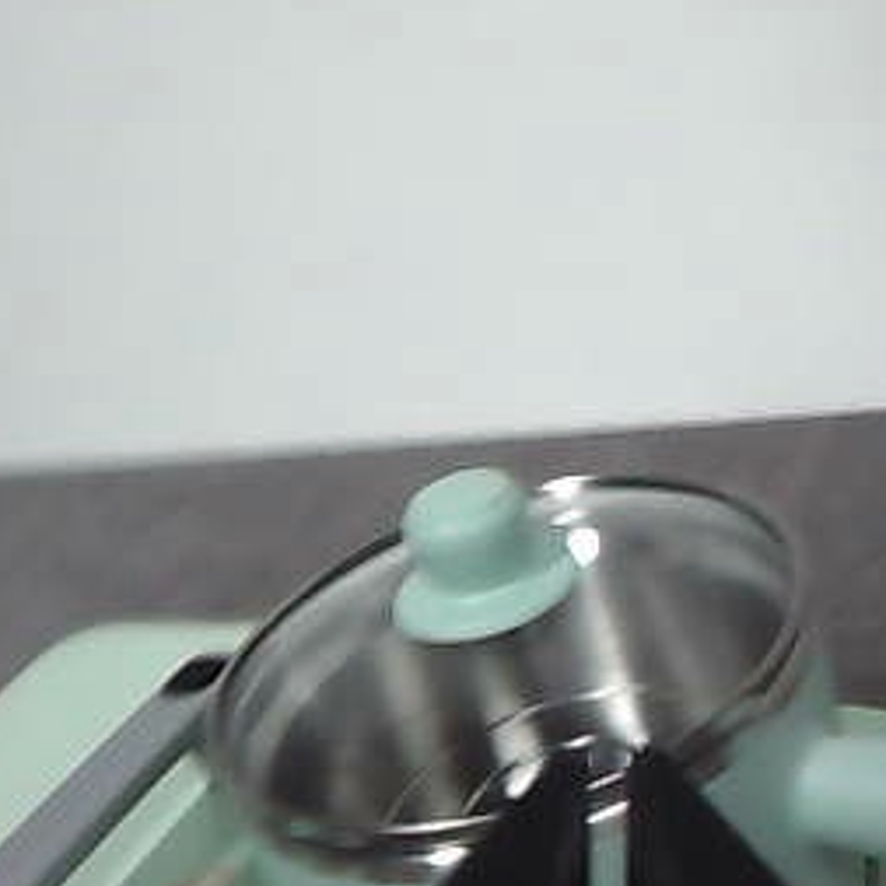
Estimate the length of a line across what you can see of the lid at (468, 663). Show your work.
Actual size ≈ 15.6 cm
Edges: (208, 752), (792, 554)
Apparent size = sqrt((792 - 208)^2 + (752 - 554)^2) = 617 px
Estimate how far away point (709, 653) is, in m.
0.436
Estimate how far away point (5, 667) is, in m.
0.810
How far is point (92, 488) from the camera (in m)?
1.013
